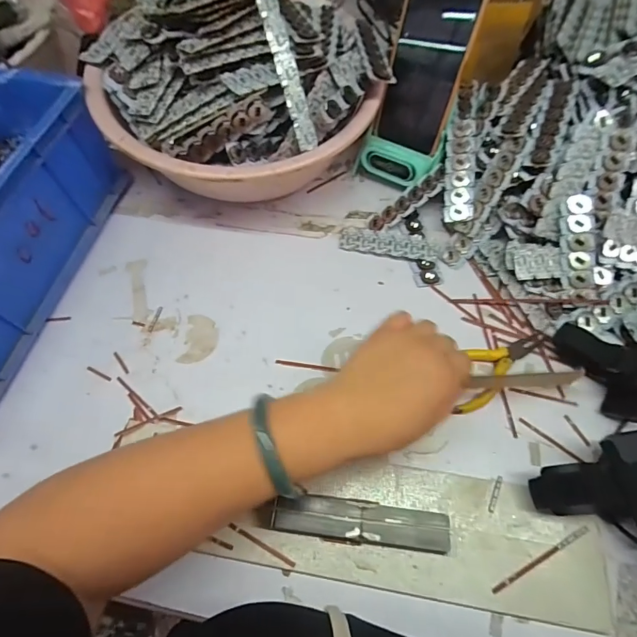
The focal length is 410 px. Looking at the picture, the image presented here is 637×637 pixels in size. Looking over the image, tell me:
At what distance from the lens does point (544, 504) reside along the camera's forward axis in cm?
30.9

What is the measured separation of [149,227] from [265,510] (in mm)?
354

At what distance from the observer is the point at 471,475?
0.345 m

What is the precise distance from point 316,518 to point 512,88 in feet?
1.583

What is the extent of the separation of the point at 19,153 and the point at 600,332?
22.53 inches

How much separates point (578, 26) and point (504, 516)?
0.529m

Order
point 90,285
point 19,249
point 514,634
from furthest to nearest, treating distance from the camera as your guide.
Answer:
point 90,285, point 19,249, point 514,634

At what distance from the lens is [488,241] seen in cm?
44.7

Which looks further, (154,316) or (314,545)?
(154,316)

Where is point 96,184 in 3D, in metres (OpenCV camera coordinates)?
(-0.262, -0.158, 0.482)

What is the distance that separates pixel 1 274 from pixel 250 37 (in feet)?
1.068

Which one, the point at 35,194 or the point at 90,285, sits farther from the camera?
the point at 90,285

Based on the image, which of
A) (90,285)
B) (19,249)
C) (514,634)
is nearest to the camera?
(514,634)

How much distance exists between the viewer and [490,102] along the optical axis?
0.433 metres

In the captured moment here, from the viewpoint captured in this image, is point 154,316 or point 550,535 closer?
point 550,535

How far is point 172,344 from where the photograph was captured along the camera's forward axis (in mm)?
421

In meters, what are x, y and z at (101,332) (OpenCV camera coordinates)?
(-0.227, 0.015, 0.428)

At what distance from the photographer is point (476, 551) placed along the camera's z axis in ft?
1.028

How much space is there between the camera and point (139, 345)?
1.380 ft

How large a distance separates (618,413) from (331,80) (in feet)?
1.348

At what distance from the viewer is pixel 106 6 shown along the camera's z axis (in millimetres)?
656

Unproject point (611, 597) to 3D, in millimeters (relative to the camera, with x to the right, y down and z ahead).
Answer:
(216, 206, 301)

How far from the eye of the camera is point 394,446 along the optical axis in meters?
0.279
